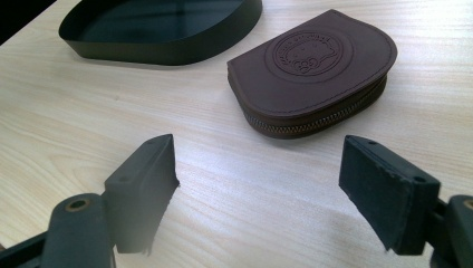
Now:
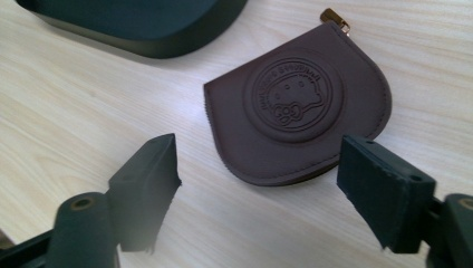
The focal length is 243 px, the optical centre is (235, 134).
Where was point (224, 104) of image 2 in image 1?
[248, 68]
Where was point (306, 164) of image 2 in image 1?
[331, 95]
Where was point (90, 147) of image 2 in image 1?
[109, 139]
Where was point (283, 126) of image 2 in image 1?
[304, 73]
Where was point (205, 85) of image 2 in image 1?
[229, 61]
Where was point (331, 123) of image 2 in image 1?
[347, 65]
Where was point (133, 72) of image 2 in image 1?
[157, 77]
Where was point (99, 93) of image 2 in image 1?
[124, 96]
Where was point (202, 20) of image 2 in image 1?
[224, 24]
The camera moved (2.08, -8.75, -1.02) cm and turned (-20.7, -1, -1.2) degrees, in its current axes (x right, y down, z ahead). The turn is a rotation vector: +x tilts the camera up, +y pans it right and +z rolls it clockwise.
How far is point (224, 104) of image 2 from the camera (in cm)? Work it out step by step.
Match in image 1: (248, 68)
Lens distortion: small
With the camera's turn undone = (248, 68) rotated by (20.7, 1, 1.2) degrees = (258, -42)
Shift in y = -42 - 104 = -146 px
Pixels from centre = -42 - 134 = -176 px
Depth = (focal length * move down - pixels from centre * move ahead) / shift = (243 * (-8.75) - (-176) * (-1.02)) / (-146) = (-2126.25 - 179.52) / (-146) = -2305.77 / (-146) = 15.8 cm
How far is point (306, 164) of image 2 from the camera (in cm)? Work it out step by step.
Match in image 1: (331, 95)
Lens distortion: small
With the camera's turn undone = (331, 95) rotated by (20.7, 1, 1.2) degrees = (351, -3)
Shift in y = -3 - 164 = -167 px
Pixels from centre = -3 - 134 = -137 px
Depth = (focal length * move down - pixels from centre * move ahead) / shift = (243 * (-8.75) - (-137) * (-1.02)) / (-167) = (-2126.25 - 139.74) / (-167) = -2265.99 / (-167) = 13.6 cm
